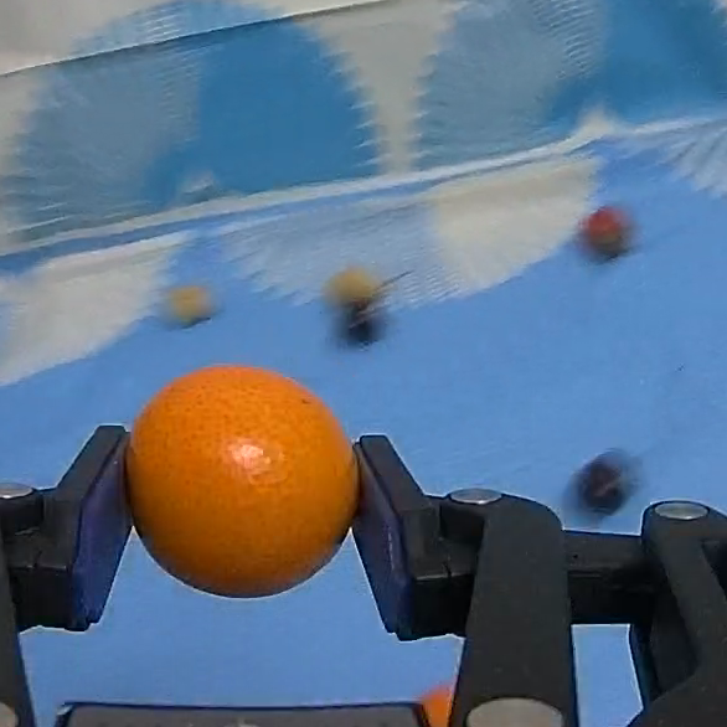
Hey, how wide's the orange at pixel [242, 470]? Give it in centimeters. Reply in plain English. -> For the orange at pixel [242, 470], the width is 3.2cm.
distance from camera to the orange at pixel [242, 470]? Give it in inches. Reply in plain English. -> The orange at pixel [242, 470] sits 4.7in from the camera.
